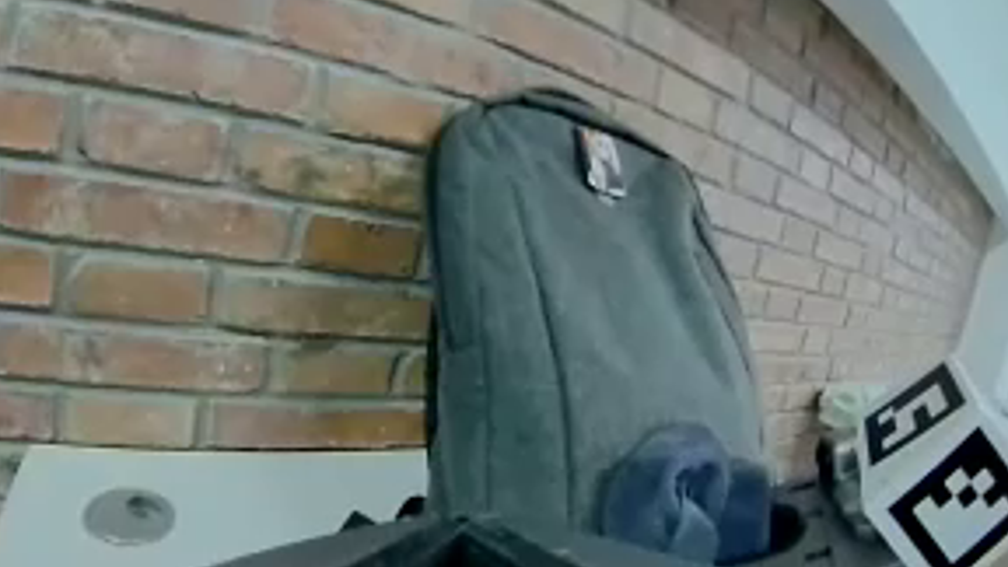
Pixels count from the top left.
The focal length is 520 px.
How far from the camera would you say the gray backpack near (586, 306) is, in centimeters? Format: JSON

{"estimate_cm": 33.3}

